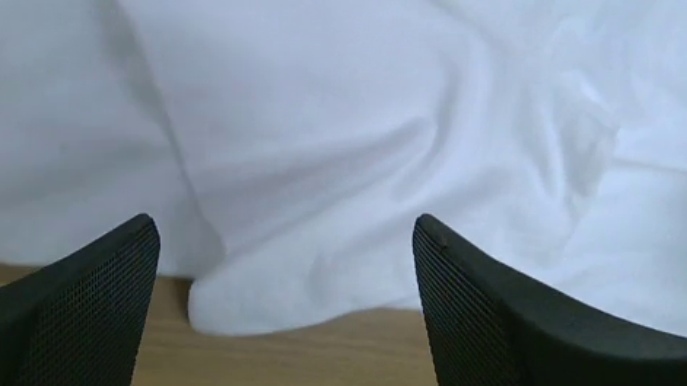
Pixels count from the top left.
<question>Depth of the white cloth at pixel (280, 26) from the viewer? [centimetres] Leave out the unit.</question>
<answer>19.5</answer>
<question>Which side of the fingers is the white cloth on, and how far over? [centimetres]</question>
<answer>0.2 left</answer>
